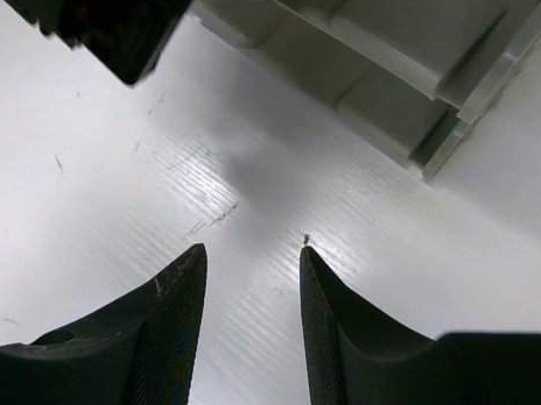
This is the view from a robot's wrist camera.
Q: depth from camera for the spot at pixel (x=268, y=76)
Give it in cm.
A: 34.9cm
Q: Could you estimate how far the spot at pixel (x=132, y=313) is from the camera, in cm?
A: 9.0cm
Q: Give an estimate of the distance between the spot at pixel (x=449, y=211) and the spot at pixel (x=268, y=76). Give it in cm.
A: 16.4cm
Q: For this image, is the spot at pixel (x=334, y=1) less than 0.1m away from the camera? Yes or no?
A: No
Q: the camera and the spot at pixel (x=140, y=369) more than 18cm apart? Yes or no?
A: No
